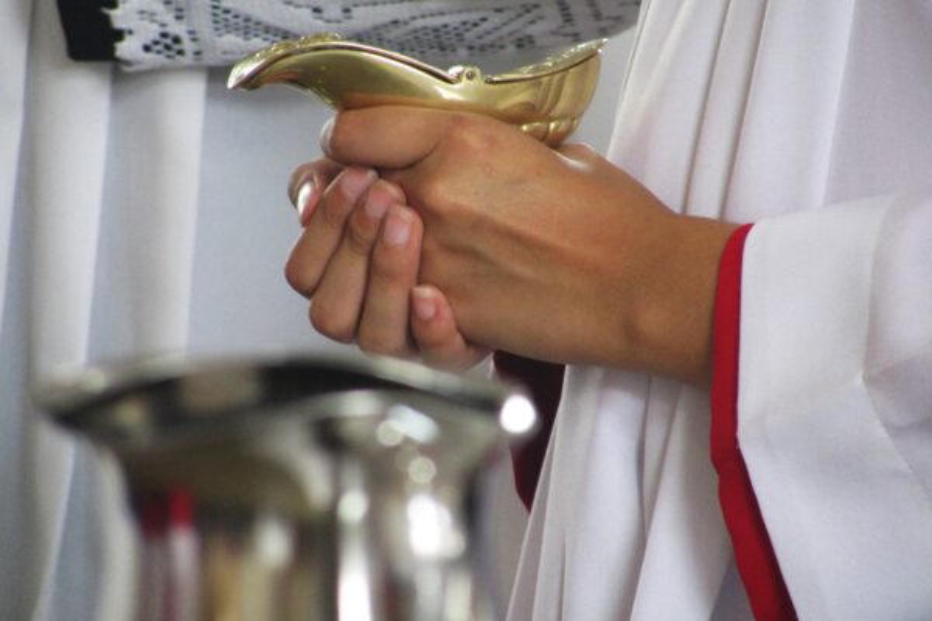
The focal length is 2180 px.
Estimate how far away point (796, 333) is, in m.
0.766
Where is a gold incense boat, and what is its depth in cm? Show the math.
Pixel: (429, 84)
Endpoints: (236, 65), (591, 97)
Size in pixels = √((591 - 236)² + (97 - 65)²) = 356 px
Physical size ≈ 13.5 cm
Distance from the camera = focal length · physical size / size in pixels = 2180 · 13.5 / 356 = 82.7 cm
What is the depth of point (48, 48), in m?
1.197
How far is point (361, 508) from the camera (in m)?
0.507
